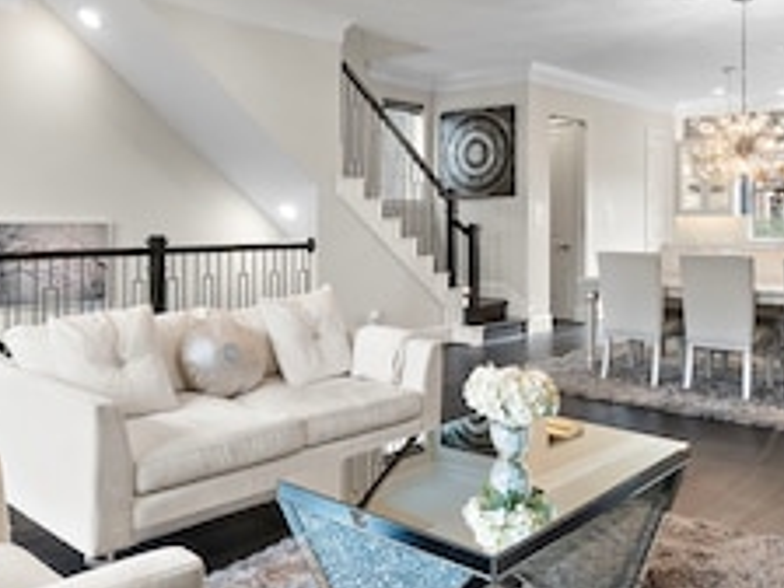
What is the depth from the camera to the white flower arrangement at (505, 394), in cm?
234.8
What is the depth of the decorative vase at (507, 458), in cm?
232.6
